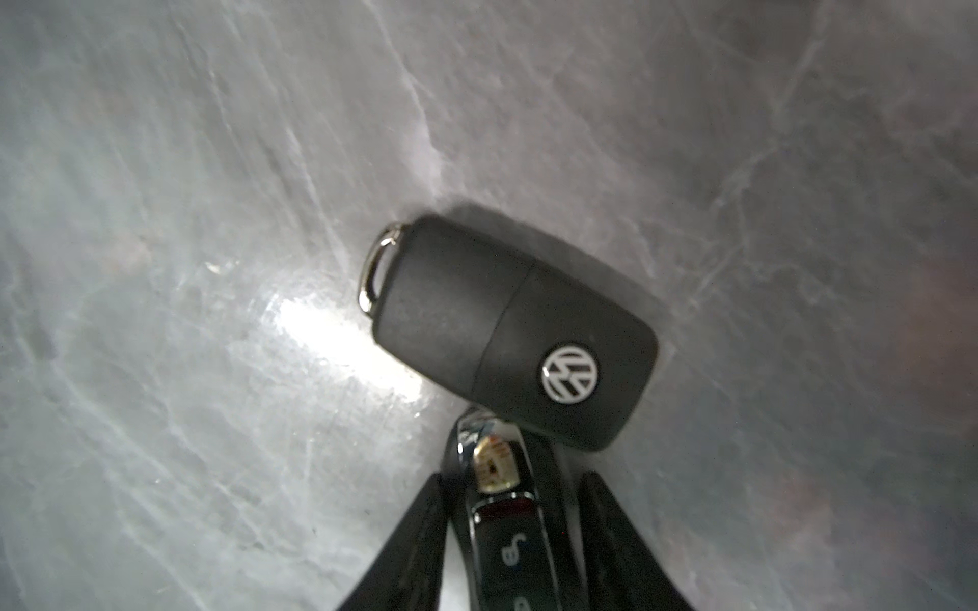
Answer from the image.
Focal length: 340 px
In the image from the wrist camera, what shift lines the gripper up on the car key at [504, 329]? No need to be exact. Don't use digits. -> right zero millimetres; up fifty-three millimetres
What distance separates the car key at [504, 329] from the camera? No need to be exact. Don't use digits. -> sixty-seven millimetres
